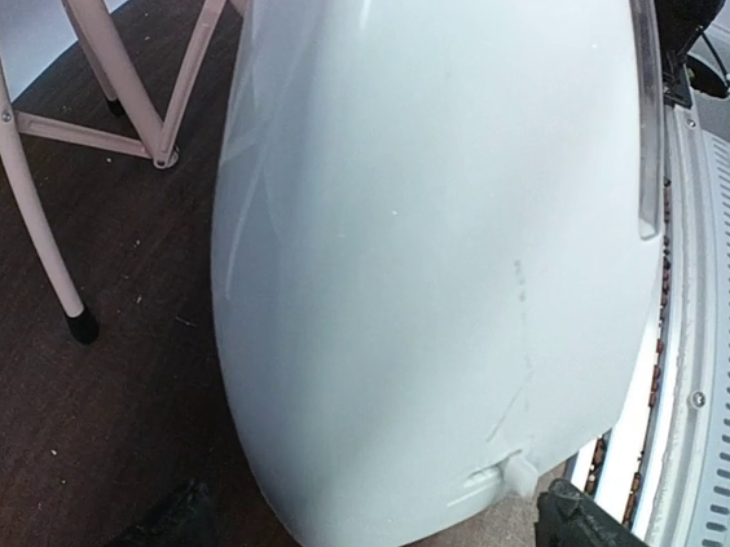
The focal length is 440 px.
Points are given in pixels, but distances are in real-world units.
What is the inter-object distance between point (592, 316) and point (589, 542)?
0.147 ft

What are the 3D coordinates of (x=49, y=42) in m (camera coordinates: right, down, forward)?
(-0.461, -0.339, 0.461)

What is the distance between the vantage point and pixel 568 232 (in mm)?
68

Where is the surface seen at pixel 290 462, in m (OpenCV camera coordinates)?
(-0.014, 0.035, 0.075)

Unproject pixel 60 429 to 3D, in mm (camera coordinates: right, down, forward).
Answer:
(-201, 101, 226)

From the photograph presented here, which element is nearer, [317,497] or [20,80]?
[317,497]

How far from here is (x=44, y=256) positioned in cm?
20.5

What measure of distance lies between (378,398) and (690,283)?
294mm

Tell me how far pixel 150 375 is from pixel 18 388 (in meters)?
0.12

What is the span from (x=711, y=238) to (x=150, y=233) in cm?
43.0

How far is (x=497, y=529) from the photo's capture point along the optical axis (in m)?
0.19

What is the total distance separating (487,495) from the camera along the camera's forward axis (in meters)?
0.09

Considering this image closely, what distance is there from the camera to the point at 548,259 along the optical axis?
6.8 centimetres

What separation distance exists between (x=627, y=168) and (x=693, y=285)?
0.851ft

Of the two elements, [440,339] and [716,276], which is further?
[716,276]

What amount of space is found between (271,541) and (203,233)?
204 mm

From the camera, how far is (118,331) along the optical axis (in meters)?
0.26

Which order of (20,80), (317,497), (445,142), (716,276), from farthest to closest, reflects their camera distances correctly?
(20,80) > (716,276) > (317,497) > (445,142)

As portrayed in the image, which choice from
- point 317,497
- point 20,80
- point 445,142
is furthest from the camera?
point 20,80

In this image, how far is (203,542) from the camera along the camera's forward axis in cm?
8.4

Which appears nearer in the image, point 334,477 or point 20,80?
point 334,477

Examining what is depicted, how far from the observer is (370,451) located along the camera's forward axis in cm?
7.0

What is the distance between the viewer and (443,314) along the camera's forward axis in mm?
64
